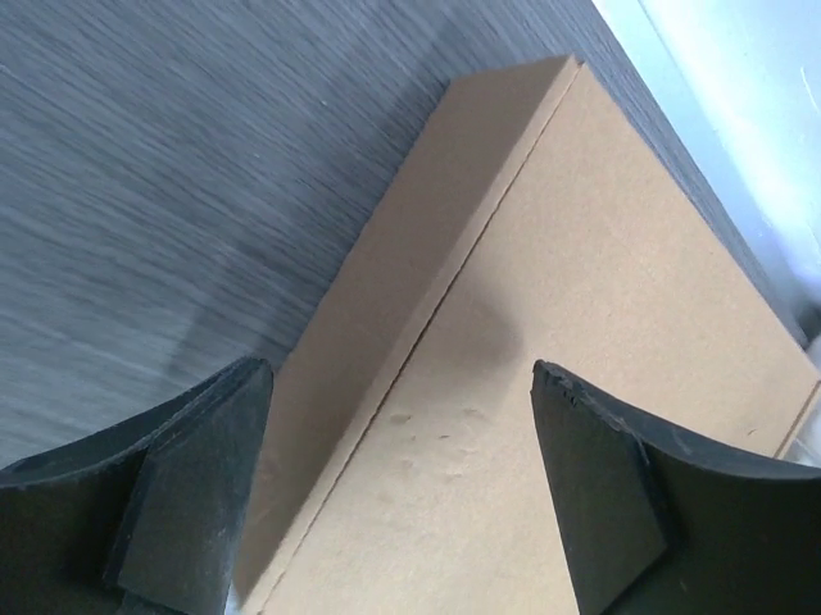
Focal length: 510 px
(1) Should the jaws be shifted right to match up with the cardboard at column 531, row 236? Answer yes or no.
Solution: yes
(2) How far off is the cardboard at column 531, row 236 from whoever took this picture, in cm? Roughly is fine. Don't use digits.
Solution: fifteen centimetres
